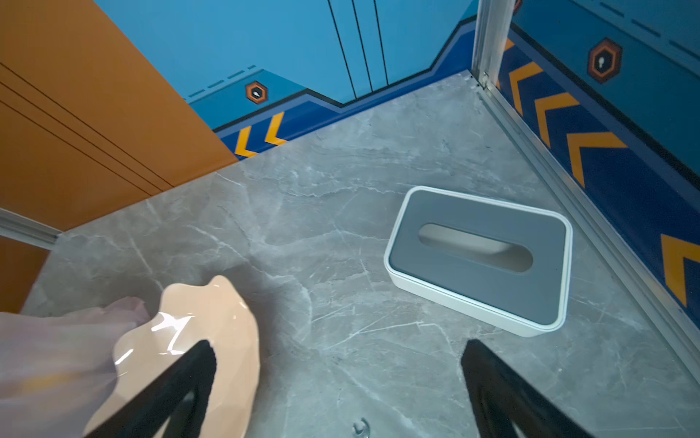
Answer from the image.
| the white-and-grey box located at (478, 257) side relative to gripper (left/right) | right |
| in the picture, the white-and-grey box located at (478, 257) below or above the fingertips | above |
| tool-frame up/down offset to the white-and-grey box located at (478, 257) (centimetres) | down: 8 |
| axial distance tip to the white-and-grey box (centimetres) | 16 |
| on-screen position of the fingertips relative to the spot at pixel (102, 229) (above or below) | below |
